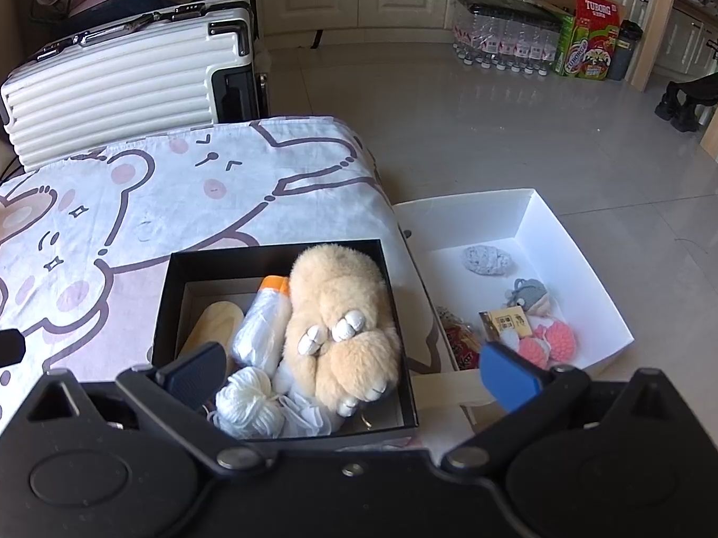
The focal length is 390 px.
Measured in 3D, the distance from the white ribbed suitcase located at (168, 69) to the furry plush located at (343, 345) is 50.9cm.
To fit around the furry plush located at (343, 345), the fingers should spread 8.9cm.
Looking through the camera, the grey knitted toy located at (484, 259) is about 62.1cm away.
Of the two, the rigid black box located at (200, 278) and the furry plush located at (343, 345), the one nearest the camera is the furry plush.
